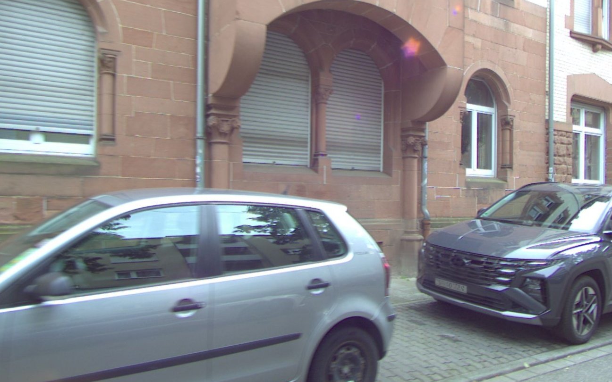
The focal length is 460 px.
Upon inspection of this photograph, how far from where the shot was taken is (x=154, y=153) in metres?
5.92

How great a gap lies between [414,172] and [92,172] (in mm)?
5433

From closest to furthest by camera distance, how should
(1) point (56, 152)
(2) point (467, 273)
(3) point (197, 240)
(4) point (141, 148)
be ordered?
(3) point (197, 240) < (2) point (467, 273) < (1) point (56, 152) < (4) point (141, 148)

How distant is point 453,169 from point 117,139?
6.23 m

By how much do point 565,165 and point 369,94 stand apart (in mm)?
5899

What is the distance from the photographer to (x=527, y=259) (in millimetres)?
4879

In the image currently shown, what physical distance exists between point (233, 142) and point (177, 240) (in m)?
3.12

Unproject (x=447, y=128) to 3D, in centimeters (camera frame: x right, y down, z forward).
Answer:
(269, -115, 903)

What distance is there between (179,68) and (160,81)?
0.34m

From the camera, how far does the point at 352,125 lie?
8100 mm

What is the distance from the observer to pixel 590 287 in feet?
17.0

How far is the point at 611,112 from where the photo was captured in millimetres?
12543

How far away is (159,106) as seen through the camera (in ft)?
19.6

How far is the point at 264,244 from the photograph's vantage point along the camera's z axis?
12.9 feet

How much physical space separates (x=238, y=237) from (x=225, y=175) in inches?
94.3

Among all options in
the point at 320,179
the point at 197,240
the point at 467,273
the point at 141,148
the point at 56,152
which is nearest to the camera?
the point at 197,240

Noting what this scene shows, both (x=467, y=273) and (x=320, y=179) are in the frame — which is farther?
(x=320, y=179)

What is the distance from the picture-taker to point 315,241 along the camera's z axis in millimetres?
3316

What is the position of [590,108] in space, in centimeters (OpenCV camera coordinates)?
(757, -211, 1283)

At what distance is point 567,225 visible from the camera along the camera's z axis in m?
5.32

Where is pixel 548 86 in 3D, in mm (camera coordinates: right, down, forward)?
(5438, -2279, 10806)

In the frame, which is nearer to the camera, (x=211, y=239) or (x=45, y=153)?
(x=211, y=239)
